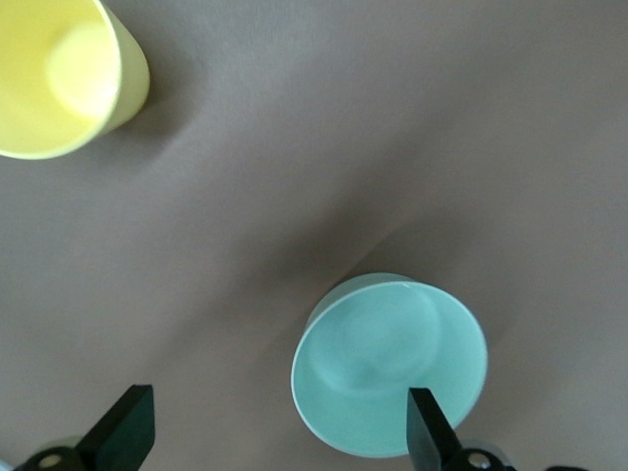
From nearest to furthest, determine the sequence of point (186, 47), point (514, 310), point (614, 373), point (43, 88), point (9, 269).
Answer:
1. point (43, 88)
2. point (186, 47)
3. point (9, 269)
4. point (514, 310)
5. point (614, 373)

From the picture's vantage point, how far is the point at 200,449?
30.6 centimetres

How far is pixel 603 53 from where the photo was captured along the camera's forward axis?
250mm

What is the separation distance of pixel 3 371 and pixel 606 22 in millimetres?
424

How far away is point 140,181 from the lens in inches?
9.71

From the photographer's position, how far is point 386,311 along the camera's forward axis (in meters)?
0.28

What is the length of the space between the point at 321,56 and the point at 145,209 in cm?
13.4

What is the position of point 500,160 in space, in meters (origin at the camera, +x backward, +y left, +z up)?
(-0.264, -0.115, 0.046)

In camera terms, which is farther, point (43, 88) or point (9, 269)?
point (9, 269)

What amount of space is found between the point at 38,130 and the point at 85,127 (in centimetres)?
2.8

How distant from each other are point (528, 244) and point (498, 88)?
10.3cm

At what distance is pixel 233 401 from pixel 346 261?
4.99 inches

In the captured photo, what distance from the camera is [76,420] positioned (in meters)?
0.29

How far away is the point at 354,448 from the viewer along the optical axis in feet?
0.83

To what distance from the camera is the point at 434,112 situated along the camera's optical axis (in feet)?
0.82

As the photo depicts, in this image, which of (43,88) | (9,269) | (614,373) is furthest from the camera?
(614,373)

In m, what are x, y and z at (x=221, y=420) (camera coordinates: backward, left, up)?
(-0.301, 0.065, -0.130)

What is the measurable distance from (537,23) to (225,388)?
0.30m

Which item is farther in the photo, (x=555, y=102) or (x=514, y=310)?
(x=514, y=310)

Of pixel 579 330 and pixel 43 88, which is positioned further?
pixel 579 330

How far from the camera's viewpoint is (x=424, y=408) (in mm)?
133

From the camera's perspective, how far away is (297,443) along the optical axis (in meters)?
0.31

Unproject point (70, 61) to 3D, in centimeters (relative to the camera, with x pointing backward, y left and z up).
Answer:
(-21.7, 12.5, 8.9)
